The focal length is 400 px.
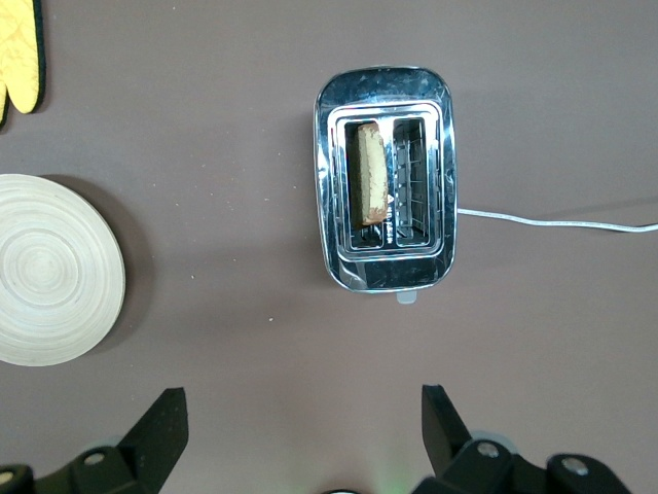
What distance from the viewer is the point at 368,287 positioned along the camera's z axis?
0.457 meters

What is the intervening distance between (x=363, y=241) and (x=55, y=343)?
0.551m

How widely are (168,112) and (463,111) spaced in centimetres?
44.5

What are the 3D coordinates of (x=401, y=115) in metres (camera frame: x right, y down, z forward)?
(0.074, -0.141, 0.422)

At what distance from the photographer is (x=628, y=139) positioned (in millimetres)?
598

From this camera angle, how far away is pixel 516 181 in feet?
2.003

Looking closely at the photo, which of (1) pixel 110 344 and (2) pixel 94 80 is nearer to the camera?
(2) pixel 94 80

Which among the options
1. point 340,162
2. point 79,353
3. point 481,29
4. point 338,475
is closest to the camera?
point 340,162

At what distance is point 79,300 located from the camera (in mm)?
635

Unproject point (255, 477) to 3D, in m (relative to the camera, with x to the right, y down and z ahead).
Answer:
(-0.135, 0.404, 0.700)

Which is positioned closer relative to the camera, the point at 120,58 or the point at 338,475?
the point at 120,58

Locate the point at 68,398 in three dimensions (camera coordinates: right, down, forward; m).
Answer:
(-0.456, 0.260, 0.682)

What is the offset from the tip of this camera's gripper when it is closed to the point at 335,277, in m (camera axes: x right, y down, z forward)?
(0.016, -0.027, 0.293)

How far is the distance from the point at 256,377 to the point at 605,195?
2.066ft

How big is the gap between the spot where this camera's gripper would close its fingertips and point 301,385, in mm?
536

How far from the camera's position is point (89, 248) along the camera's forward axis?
2.016 ft

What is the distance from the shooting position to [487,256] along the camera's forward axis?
2.068ft

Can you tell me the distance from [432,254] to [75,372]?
2.068 feet

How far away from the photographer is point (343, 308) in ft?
2.123

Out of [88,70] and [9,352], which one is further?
[9,352]

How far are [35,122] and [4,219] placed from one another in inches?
6.21

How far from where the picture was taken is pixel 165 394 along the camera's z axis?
0.149 meters

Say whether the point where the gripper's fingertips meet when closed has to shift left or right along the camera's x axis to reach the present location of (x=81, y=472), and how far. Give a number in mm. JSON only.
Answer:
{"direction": "left", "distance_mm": 52}

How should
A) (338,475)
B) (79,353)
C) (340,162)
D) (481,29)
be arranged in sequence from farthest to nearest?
(338,475) > (79,353) > (481,29) > (340,162)

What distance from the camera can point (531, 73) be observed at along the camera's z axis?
0.584 metres

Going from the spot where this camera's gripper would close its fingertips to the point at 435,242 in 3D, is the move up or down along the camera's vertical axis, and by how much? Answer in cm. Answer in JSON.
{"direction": "up", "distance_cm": 6.7}

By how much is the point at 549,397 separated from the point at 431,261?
1.354 feet
